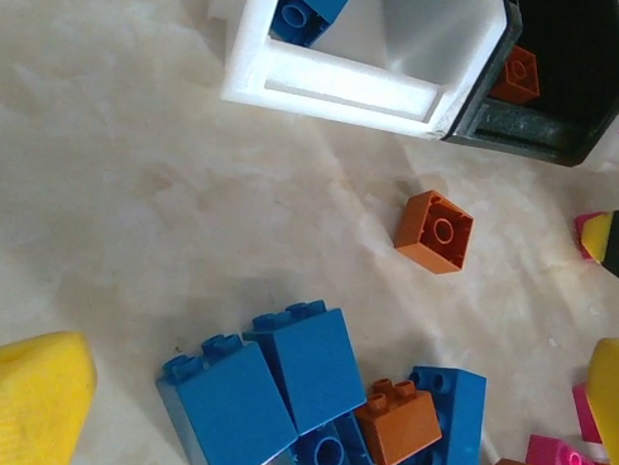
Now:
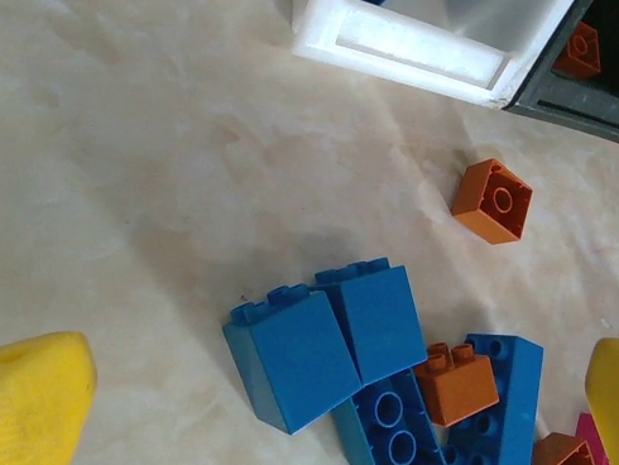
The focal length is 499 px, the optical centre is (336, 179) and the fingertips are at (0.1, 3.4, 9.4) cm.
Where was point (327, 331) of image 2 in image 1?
[260, 383]
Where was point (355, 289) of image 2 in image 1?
[289, 337]
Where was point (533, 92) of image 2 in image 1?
[470, 123]
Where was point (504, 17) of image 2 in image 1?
[437, 51]
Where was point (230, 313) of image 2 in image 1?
[163, 367]
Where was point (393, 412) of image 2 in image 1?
[334, 457]
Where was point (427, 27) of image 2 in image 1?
[359, 65]
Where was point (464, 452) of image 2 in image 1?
out of view
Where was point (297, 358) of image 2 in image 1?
[228, 414]
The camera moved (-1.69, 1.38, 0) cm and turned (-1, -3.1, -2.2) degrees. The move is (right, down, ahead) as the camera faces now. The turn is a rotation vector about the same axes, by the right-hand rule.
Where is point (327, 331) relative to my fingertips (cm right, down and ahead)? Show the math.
Same point in image 1: (260, 383)
Lens distortion: small
With the camera's turn undone = (260, 383) rotated by (1, 3.1, 2.2) degrees = (280, 369)
Parallax in x = 280 − 327 = -47 px
Pixels from centre = 280 − 336 = -56 px
Depth = (focal length × move right − pixels from centre × move ahead) / parallax = (499 × (-1.69) − (-56) × 0) / (-47) = (-843.31 − 0) / (-47) = -843.31 / (-47) = 17.9 cm
Right of the camera = (x − centre x) × depth / focal length = (327 − 336) × 17.9 / 499 = -0.3 cm
Down from the camera = (y − centre y) × depth / focal length = (331 − 179) × 17.9 / 499 = 5.5 cm
Offset = (right, down, depth) − fingertips = (-0.3, 5.5, 17.9) − (0.1, 3.4, 9.4) = (-0.4, 2.1, 8.5) cm
Between the fingers? no
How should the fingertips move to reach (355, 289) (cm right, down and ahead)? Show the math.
Same point in image 1: (289, 337)
Lens distortion: small
With the camera's turn undone = (289, 337) rotated by (1, 3.1, 2.2) degrees = (310, 325)
Parallax in x = 310 − 355 = -45 px
Pixels from centre = 310 − 336 = -26 px
Depth = (focal length × move right − pixels from centre × move ahead) / parallax = (499 × (-1.69) − (-26) × 0) / (-45) = (-843.31 − 0) / (-45) = -843.31 / (-45) = 18.7 cm
Right of the camera = (x − centre x) × depth / focal length = (355 − 336) × 18.7 / 499 = 0.7 cm
Down from the camera = (y − centre y) × depth / focal length = (289 − 179) × 18.7 / 499 = 4.1 cm
Offset = (right, down, depth) − fingertips = (0.7, 4.1, 18.7) − (0.1, 3.4, 9.4) = (0.6, 0.7, 9.3) cm
Between the fingers? no
